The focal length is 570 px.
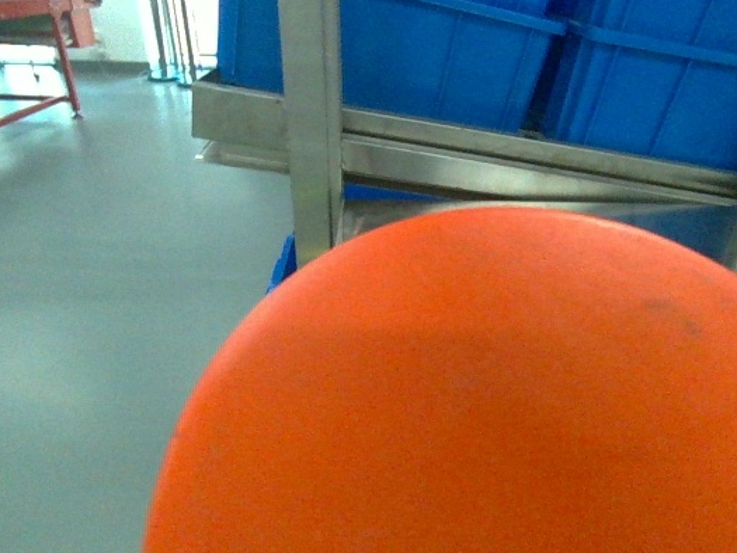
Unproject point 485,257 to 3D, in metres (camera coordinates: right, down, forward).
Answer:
(0.016, -0.003, 0.079)

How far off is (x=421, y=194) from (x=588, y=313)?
69.4 cm

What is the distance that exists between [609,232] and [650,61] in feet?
2.524

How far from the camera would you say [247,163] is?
2.485 ft

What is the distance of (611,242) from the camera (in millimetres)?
80

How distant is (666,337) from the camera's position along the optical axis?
0.221 ft

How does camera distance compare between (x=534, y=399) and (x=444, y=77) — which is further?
(x=444, y=77)

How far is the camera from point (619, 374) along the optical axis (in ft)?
0.211

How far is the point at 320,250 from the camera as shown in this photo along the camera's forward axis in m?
0.762

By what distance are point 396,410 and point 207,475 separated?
0.074 feet

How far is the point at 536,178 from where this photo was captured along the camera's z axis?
0.726 m

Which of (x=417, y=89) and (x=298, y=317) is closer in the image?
(x=298, y=317)

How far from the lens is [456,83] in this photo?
2.607ft

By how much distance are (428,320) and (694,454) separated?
0.033 m

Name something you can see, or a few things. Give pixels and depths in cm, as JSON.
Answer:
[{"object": "orange dome", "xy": [496, 427], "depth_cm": 6.1}]

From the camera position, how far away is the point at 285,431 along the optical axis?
6.4 cm

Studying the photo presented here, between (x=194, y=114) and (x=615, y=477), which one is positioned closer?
(x=615, y=477)

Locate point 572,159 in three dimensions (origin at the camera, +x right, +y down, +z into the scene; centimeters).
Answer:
(27.4, -15.9, 75.2)
